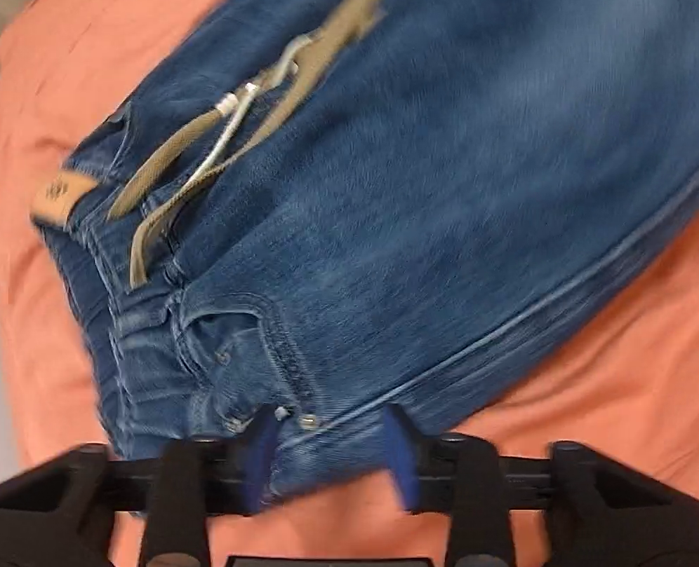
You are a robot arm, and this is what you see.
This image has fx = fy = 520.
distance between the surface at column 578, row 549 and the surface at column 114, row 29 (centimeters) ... 63.5
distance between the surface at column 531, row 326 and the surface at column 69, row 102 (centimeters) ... 51.8
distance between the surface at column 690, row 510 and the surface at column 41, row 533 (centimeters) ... 9.9
